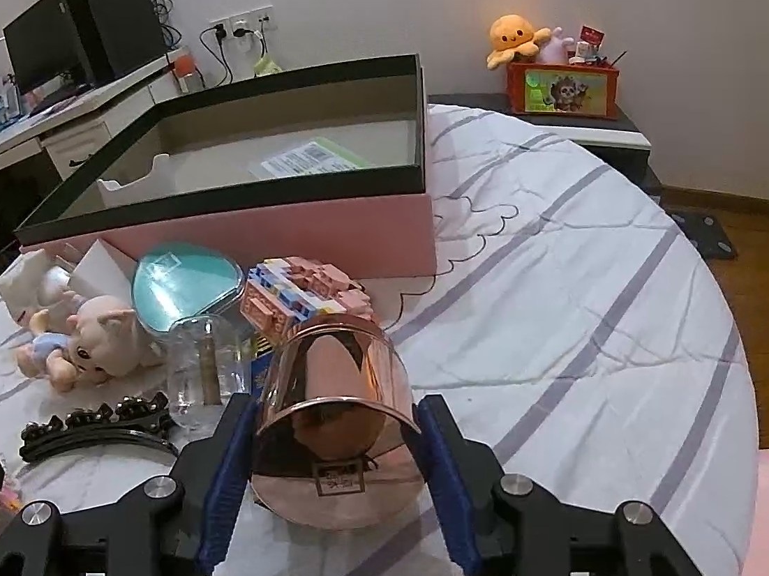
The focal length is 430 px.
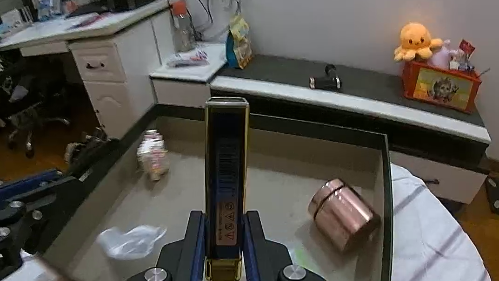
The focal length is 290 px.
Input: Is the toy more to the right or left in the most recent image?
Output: left
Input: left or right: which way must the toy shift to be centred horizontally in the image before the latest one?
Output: left
